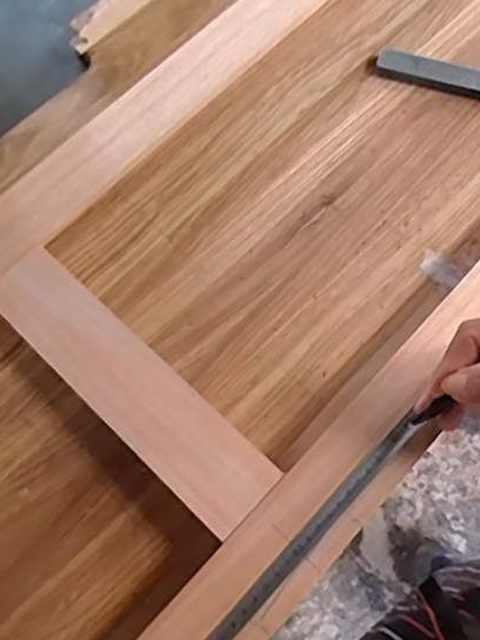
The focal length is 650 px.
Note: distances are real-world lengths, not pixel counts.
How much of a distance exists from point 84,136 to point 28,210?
0.272 feet

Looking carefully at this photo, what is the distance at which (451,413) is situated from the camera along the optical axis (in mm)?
417

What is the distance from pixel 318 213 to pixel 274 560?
0.28 meters

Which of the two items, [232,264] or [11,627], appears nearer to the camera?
[11,627]

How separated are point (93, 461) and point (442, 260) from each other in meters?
0.32

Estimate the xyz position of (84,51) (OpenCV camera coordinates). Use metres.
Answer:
(-0.149, -0.258, 0.625)

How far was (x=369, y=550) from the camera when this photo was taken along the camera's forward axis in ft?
4.18

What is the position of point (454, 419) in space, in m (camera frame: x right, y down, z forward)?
(0.141, 0.065, 0.418)

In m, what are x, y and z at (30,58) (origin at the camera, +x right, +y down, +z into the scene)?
(-0.203, -0.253, 0.634)

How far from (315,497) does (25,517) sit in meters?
0.22

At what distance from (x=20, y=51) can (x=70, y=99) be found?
3.25 inches

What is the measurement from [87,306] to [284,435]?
7.14 inches

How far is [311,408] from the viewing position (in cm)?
49.2

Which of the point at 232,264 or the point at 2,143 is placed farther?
the point at 2,143

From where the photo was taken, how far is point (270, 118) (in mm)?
588

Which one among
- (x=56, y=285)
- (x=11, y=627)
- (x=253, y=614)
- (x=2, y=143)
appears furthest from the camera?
(x=2, y=143)

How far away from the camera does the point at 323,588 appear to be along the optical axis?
1.27m

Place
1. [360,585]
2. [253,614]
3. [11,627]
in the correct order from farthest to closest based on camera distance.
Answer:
[360,585], [11,627], [253,614]

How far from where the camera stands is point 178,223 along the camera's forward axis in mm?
558

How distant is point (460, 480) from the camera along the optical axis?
1.32 m

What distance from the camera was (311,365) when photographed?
50.7 cm

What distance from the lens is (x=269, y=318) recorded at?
1.719 feet
